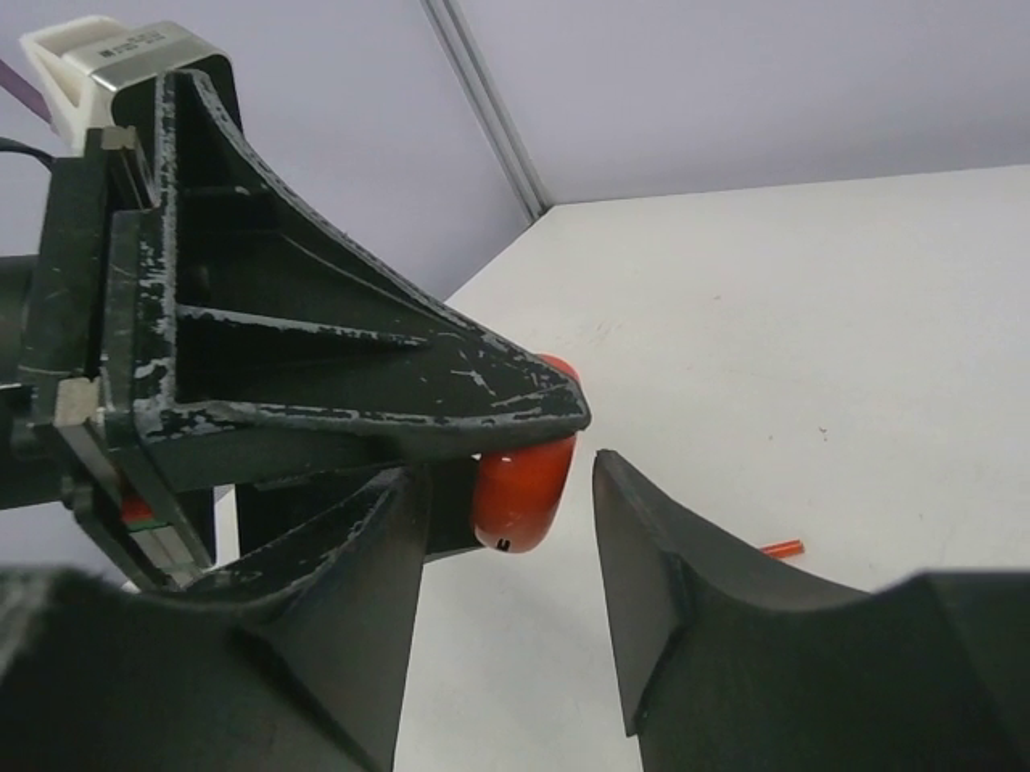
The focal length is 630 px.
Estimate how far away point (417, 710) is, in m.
0.33
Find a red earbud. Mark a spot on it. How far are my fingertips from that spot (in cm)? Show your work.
Where the fingertips would meet: at (511, 464), depth: about 14.9 cm
Red earbud: at (520, 483), depth: about 13.4 cm
Forward = object depth - fingertip depth = 13.4 - 14.9 = -1.5 cm
Right of the fingertips: about 0.2 cm
Down from the fingertips: about 0.2 cm
Distance = sqrt(forward^2 + right^2 + down^2) = sqrt((-1.5)^2 + 0.2^2 + 0.2^2) = 1.5 cm
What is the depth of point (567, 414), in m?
0.13
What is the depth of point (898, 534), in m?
0.28
